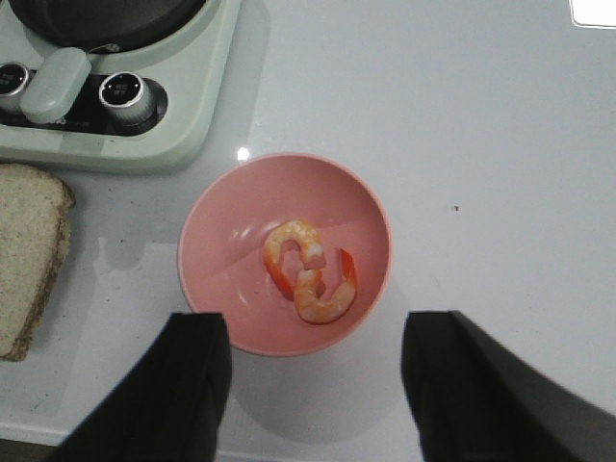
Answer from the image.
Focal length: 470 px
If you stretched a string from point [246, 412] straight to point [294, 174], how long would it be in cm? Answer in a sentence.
It's about 16.2 cm.
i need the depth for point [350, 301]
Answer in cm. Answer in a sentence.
The depth is 31.5 cm.
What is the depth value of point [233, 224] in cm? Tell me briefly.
Approximately 33.6 cm.
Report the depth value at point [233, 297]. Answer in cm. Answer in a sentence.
That's 32.7 cm.
